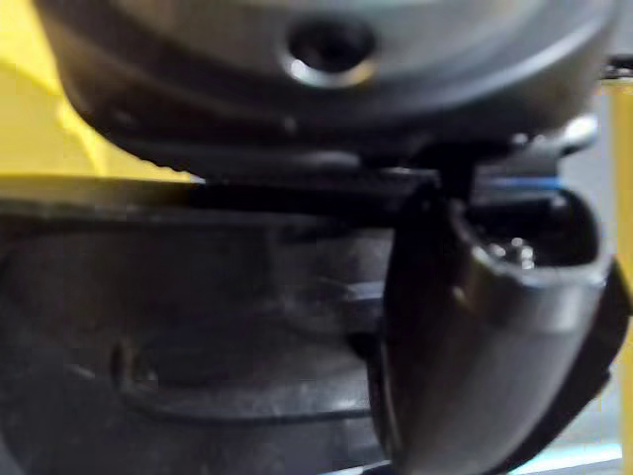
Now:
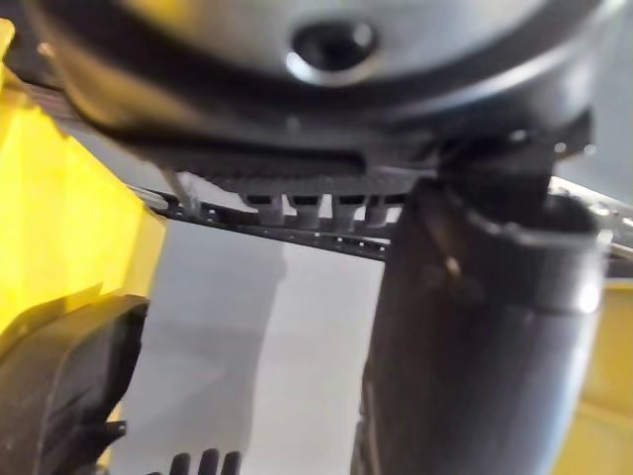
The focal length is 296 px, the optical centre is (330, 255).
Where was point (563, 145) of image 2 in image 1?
on the gripper
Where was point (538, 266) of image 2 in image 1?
on the gripper
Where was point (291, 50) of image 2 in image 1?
moved
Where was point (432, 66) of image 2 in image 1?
moved
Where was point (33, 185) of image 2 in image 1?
out of view
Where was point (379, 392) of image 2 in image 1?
on the gripper
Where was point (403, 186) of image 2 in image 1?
on the gripper
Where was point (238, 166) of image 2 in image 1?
on the gripper
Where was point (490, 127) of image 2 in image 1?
on the gripper
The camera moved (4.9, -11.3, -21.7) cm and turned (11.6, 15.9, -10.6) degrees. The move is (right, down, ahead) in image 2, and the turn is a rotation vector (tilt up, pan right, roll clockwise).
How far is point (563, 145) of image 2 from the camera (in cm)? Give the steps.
In image 1: it moves with the camera, so can't triangulate
Depth ~ 5.2 cm
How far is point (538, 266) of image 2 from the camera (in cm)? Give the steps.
In image 1: it moves with the camera, so can't triangulate
Depth ~ 4.3 cm
